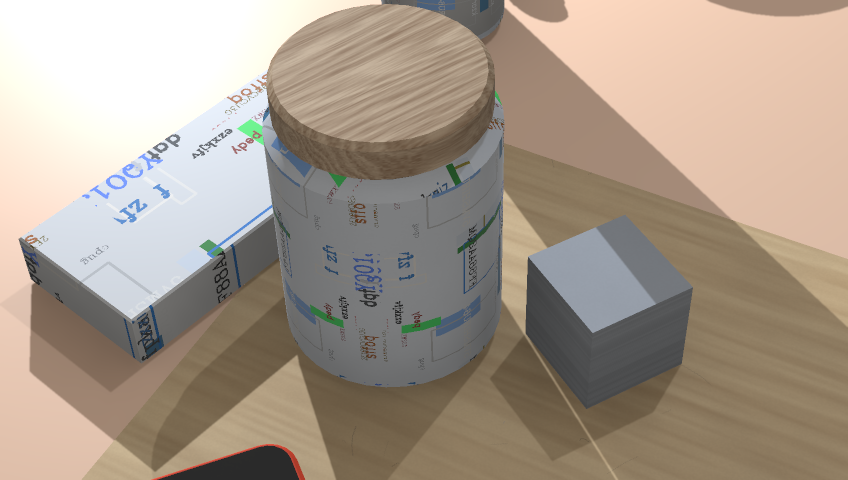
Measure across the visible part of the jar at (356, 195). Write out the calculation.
Real span ≈ 7.3 cm
Edge pixels: (271, 195), (502, 195)
Span in the image = 502 − 271 = 231 px
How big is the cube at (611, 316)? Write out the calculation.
Real span ≈ 5.4 cm
Edge pixels: (574, 236), (642, 381)
Span in the image = √((642 − 574)² + (381 − 236)²) = 160 px
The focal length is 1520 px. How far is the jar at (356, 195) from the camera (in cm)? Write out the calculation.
Distance = focal length × real span ÷ span in the image = 1520 × 7.3 ÷ 231 = 48.0 cm
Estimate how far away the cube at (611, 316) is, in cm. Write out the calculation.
Distance = focal length × real span ÷ span in the image = 1520 × 5.4 ÷ 160 = 51.3 cm
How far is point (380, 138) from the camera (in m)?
0.441
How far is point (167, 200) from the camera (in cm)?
55.4
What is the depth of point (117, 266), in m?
0.532
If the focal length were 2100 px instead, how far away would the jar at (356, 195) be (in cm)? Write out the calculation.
Distance = focal length × real span ÷ span in the image = 2100 × 7.3 ÷ 231 = 66.4 cm
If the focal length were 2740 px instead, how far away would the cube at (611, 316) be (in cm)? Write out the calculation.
Distance = focal length × real span ÷ span in the image = 2740 × 5.4 ÷ 160 = 92.5 cm
